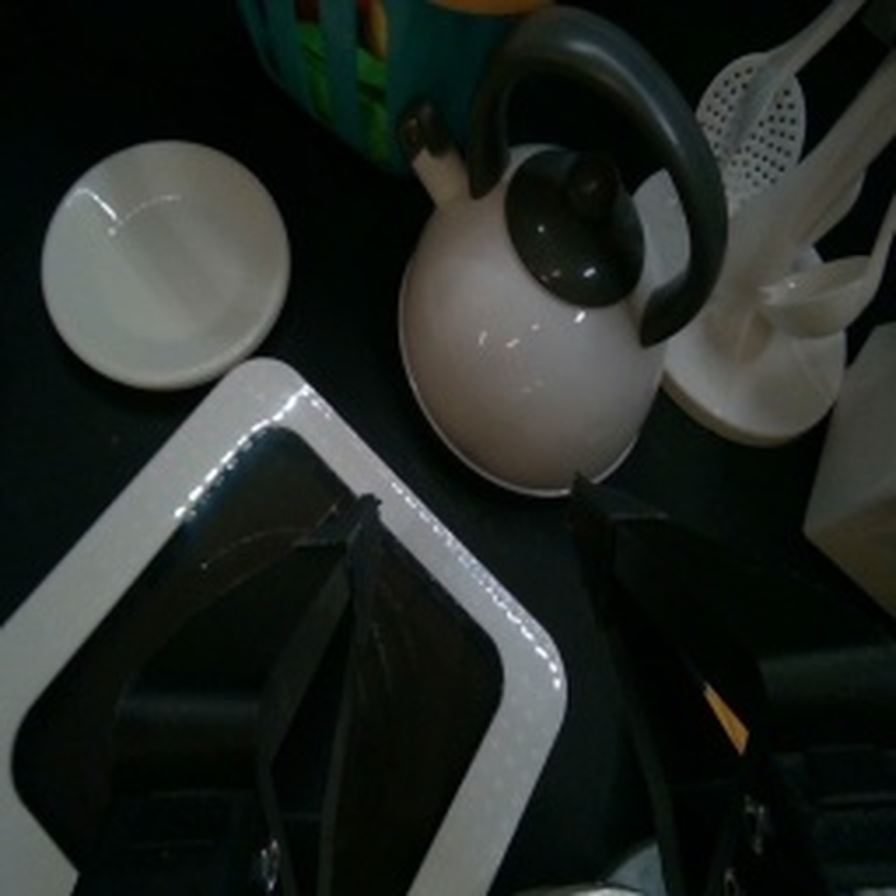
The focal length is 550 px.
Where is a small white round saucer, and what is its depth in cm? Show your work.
Location: (166, 257)
Endpoints: (79, 179), (250, 350)
Size in the image = sqrt((250 - 79)^2 + (350 - 179)^2) = 242 px
Actual size ≈ 10.2 cm
Depth = focal length * actual size / size in the image = 550 * 10.2 / 242 = 23.2 cm
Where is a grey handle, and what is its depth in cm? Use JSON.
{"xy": [687, 169], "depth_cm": 16.9}
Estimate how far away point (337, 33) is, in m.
0.227
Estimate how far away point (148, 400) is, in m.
0.234
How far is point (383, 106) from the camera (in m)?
0.245
